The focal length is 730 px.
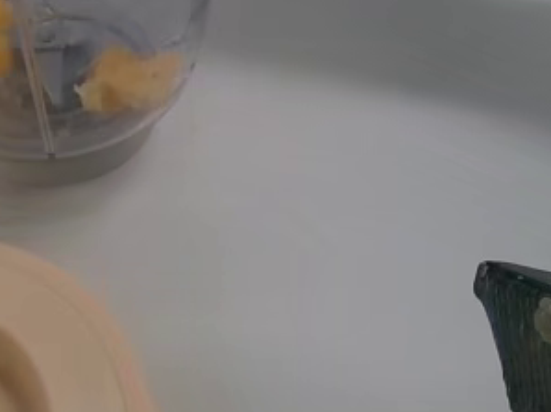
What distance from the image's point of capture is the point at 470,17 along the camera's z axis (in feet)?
1.060

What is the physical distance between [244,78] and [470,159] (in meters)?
0.086

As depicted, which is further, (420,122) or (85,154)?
(420,122)

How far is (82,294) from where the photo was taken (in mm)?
215

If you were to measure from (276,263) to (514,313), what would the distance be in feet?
0.455

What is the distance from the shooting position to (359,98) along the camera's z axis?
0.283 metres

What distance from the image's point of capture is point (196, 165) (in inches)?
9.99

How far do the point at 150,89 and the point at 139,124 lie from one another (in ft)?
0.038

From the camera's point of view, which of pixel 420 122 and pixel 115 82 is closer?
pixel 115 82

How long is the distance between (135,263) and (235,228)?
0.035 metres

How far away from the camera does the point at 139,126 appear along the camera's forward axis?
231mm

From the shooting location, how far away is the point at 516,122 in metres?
0.286

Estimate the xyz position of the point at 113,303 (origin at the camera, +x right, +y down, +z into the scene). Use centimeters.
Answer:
(-4.8, 3.0, 21.5)

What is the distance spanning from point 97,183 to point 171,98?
3.9cm

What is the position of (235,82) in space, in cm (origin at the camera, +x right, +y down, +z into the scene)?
(-1.6, -4.7, 28.0)

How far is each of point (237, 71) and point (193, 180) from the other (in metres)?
0.057

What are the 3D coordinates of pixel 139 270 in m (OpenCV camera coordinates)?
(-0.042, 0.020, 0.224)

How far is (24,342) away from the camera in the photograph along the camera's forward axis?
0.186 metres

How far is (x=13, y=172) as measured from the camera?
23.1 centimetres

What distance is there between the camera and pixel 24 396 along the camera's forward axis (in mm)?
177
